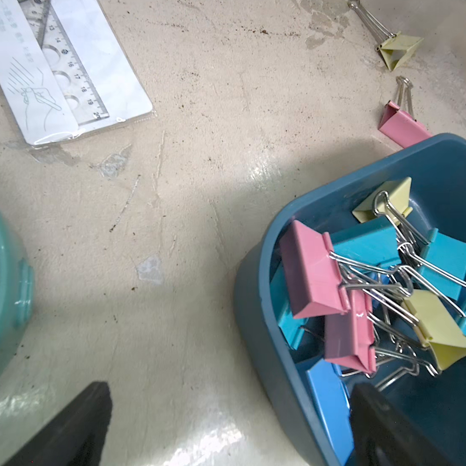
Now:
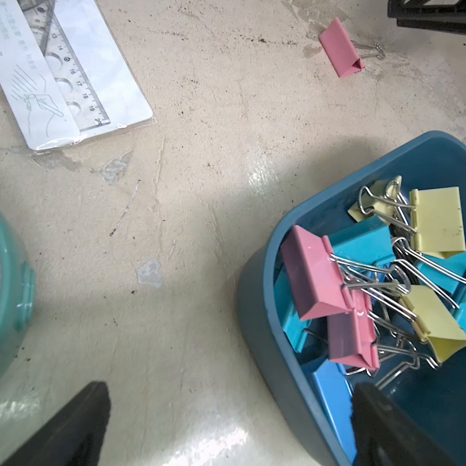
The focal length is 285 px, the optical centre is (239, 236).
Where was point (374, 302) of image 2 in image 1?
[375, 303]
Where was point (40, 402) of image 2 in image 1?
[40, 399]
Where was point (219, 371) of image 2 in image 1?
[220, 368]
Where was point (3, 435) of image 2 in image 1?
[3, 433]
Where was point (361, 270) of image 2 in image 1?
[364, 270]
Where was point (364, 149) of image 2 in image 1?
[368, 143]
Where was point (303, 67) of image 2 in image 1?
[306, 59]
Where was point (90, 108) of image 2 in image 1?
[88, 102]
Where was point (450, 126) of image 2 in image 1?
[456, 119]
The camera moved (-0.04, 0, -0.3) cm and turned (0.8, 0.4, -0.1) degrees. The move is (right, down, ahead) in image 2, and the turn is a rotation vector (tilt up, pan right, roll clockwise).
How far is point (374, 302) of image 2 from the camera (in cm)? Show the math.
Match in image 1: (375, 303)
Lens distortion: small
Corrected for the turn = (375, 303) rotated by (-0.8, -0.4, 0.1) degrees = (373, 307)
Disparity in y = 307 − 302 = 5 px, too small to triangulate
Depth by eye ≈ 21.2 cm
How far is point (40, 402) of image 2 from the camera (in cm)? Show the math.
Match in image 1: (40, 399)
Lens distortion: small, but non-square pixels can throw off triangulation
Depth by eye ≈ 13.5 cm
